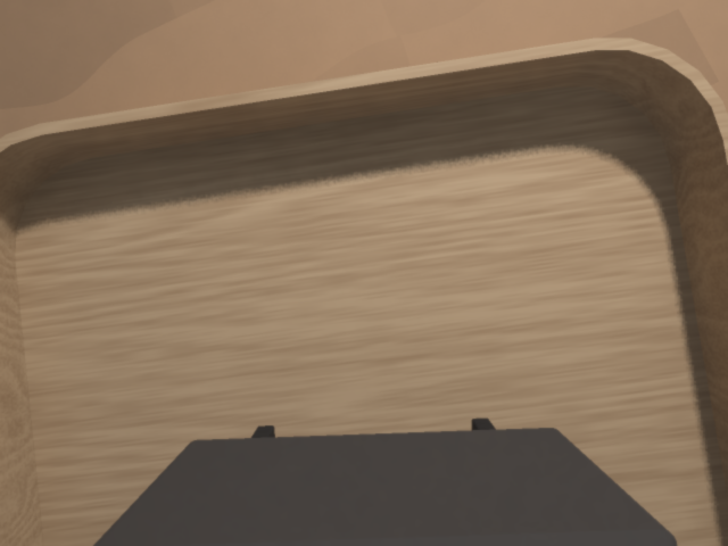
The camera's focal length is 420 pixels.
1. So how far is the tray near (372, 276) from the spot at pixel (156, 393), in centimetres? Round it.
I'd say 11 cm.
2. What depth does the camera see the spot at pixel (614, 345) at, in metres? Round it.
0.18 m or so.
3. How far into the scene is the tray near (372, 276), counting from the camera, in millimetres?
185 mm, roughly.
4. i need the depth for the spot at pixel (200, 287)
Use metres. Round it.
Maybe 0.19 m.
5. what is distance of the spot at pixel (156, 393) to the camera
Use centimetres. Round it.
About 19 cm from the camera.
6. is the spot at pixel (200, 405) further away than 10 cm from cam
yes
